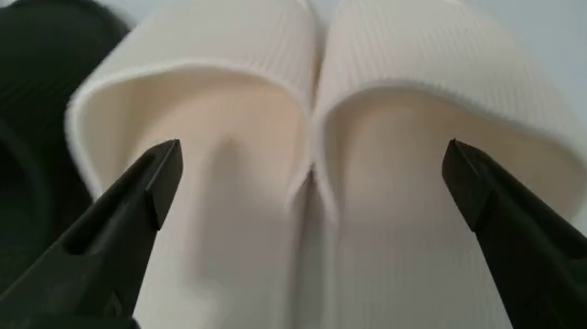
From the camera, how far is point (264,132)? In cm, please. 18.1
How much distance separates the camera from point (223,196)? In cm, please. 16.6
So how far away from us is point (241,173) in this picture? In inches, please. 6.8
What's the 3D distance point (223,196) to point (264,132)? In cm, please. 4.0
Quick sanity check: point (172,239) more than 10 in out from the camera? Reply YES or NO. NO
